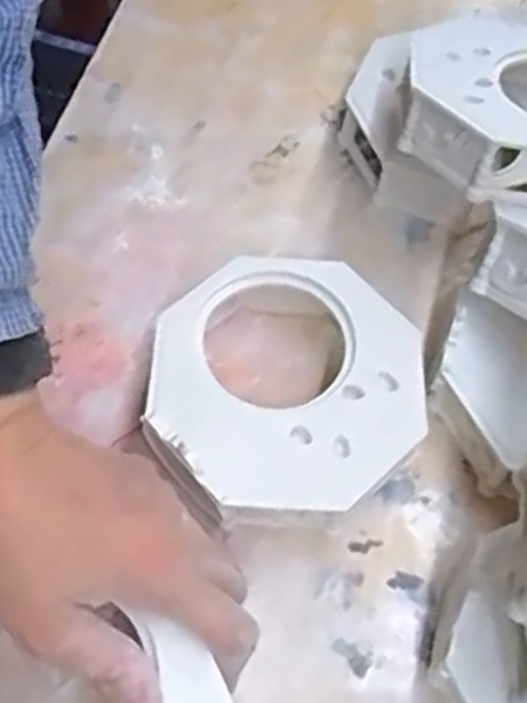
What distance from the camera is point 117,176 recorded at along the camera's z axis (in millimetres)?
470

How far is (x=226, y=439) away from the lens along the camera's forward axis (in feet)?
1.199

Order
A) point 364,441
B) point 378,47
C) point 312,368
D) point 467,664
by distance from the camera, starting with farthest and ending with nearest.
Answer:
point 378,47, point 312,368, point 364,441, point 467,664

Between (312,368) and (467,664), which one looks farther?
(312,368)

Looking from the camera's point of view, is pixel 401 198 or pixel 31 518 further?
pixel 401 198

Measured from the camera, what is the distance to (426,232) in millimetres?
463

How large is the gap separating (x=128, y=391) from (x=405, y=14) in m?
0.290

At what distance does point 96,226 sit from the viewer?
0.458m

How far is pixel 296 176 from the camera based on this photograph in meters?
0.480

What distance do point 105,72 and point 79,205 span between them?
0.098 meters

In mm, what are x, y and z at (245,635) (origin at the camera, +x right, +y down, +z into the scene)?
(-6, 98, 321)

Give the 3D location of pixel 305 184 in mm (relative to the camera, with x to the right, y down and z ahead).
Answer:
(23, -91, 478)

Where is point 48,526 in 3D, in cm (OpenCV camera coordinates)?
(-7.2, 5.8, 30.5)

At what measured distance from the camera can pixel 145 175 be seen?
1.555 feet

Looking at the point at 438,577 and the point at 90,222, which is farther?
the point at 90,222

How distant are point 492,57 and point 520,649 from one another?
0.260 meters

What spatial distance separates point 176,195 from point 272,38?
133 mm

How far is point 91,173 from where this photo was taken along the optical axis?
0.468m

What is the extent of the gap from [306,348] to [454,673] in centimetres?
15.9

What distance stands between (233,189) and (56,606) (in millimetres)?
249

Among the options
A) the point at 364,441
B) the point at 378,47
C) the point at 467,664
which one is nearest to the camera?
the point at 467,664

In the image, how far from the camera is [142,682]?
0.309 m

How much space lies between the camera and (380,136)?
0.442 m
